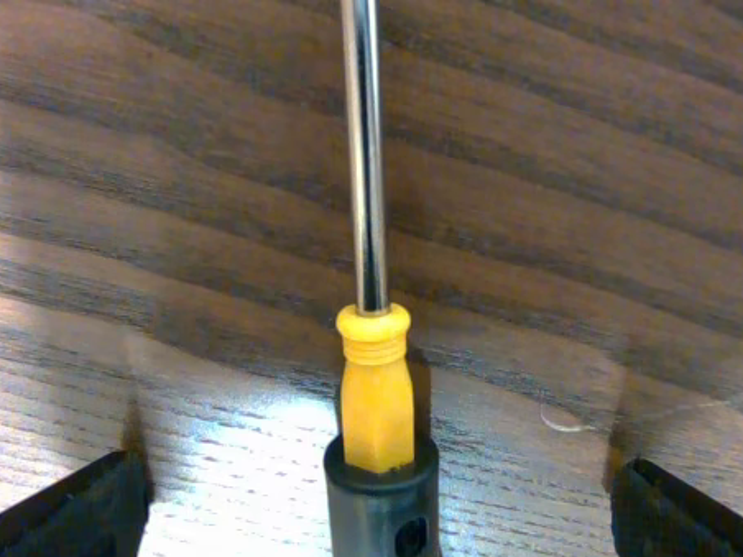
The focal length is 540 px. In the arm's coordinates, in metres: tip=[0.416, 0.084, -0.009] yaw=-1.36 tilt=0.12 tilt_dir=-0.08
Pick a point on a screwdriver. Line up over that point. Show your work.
Screwdriver: pixel (382, 460)
Where the gripper would land: (379, 485)
Error right in the image ≈ 0.000 m
Error up in the image ≈ 0.013 m
Image right, in the arm's axes = (cos(yaw), sin(yaw)) = (cos(-1.36), sin(-1.36)) = (0.209, -0.978)
Image up, in the arm's axes = (-sin(yaw), cos(yaw)) = (0.978, 0.209)
Move = error right × image right + error up × image up = 0.000 × (0.209, -0.978) + 0.013 × (0.978, 0.209) = (0.013, 0.003) m
Goal = tip + move = (0.416, 0.084) + (0.013, 0.003) = (0.429, 0.087) m
Length of the move = √(0.013² + 0.003²) = 0.013 m
Lined up before moving (within 0.02 m)? 0.013 < 0.02, so yes
